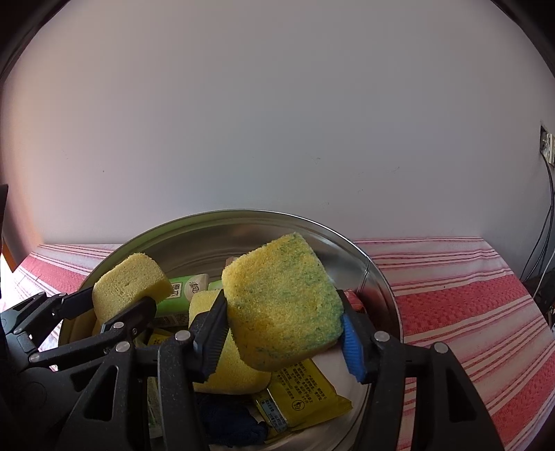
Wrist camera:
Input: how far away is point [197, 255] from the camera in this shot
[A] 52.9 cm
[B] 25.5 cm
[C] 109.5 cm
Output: [B] 25.5 cm
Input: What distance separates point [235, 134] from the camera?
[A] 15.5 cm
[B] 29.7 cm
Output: [B] 29.7 cm
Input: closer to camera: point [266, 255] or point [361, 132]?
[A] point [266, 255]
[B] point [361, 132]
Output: [A] point [266, 255]
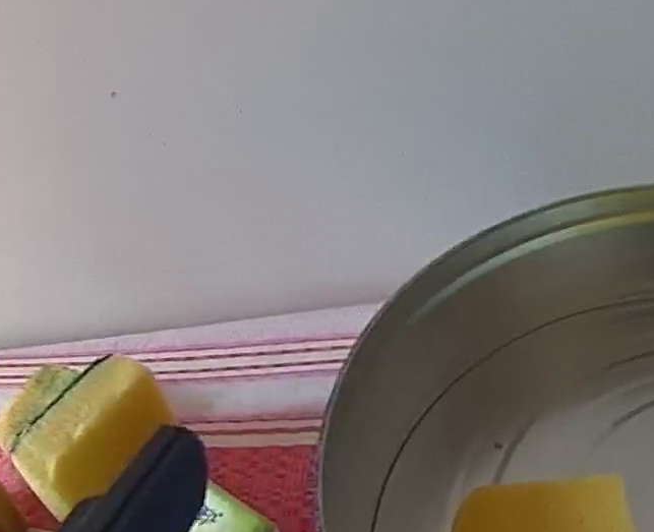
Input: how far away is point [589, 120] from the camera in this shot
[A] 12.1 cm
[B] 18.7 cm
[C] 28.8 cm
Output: [C] 28.8 cm
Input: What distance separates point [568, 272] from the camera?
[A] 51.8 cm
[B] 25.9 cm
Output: [B] 25.9 cm
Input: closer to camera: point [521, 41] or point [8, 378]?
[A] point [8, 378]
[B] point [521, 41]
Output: [B] point [521, 41]
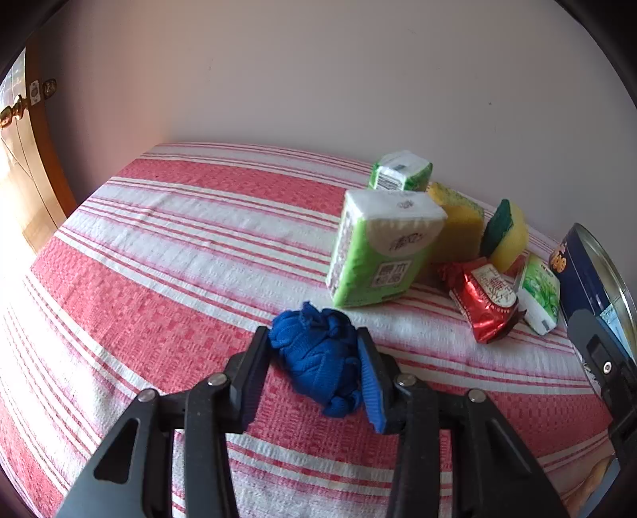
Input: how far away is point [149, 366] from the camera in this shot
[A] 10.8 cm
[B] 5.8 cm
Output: [A] 10.8 cm
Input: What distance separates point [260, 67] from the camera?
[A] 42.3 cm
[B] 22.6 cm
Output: [B] 22.6 cm
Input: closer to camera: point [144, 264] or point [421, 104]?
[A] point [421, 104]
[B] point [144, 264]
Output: [B] point [144, 264]
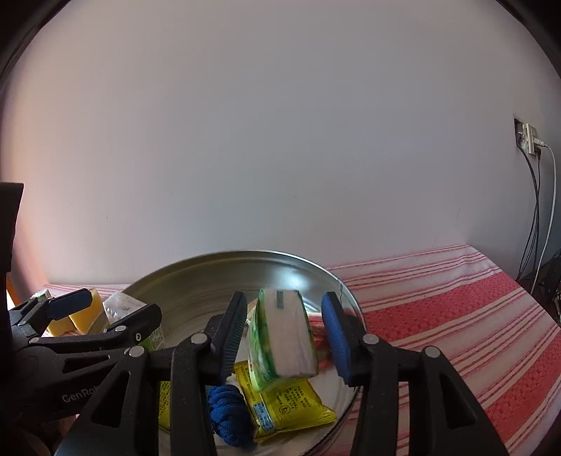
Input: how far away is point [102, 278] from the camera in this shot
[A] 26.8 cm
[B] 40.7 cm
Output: [B] 40.7 cm
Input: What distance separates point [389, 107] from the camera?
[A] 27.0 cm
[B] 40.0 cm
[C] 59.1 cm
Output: [A] 27.0 cm
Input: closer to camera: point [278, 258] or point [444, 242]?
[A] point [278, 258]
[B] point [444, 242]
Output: [A] point [278, 258]
